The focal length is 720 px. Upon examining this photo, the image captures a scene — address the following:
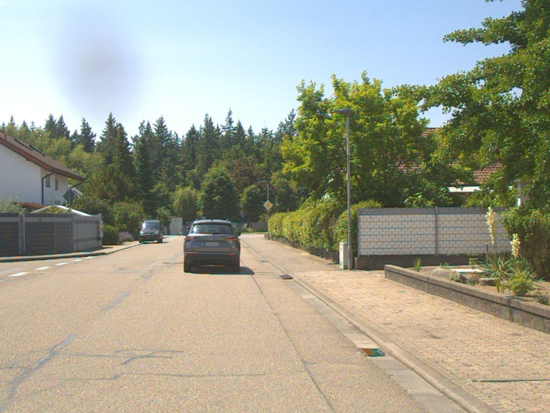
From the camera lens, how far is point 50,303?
13.3m

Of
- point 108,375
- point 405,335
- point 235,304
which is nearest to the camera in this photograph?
point 108,375

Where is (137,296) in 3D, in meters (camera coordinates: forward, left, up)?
(14.70, 2.82, -1.75)

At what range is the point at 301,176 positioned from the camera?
88.7 ft

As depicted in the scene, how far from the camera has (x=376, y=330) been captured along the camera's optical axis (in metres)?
10.2

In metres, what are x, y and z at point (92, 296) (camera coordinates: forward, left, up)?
(14.54, 3.73, -1.75)

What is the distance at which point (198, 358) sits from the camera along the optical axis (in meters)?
8.01

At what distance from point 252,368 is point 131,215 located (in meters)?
58.6

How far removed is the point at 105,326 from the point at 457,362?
5.11m

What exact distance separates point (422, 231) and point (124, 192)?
57.6 metres

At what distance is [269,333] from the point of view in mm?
10082

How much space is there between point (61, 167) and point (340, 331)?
49.9m

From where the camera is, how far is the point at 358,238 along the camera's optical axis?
75.6ft

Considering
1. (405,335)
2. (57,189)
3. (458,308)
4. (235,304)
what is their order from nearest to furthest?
(405,335), (458,308), (235,304), (57,189)

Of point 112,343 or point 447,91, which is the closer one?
point 112,343

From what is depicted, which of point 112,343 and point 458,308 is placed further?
point 458,308

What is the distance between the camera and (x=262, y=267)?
25.2 meters

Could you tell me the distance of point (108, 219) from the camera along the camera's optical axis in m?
52.6

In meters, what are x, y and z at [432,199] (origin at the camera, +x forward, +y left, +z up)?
(24.44, -5.24, 0.22)

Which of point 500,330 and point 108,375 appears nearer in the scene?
point 108,375

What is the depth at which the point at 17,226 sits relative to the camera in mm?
32986

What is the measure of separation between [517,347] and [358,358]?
195cm

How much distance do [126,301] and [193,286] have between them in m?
3.51
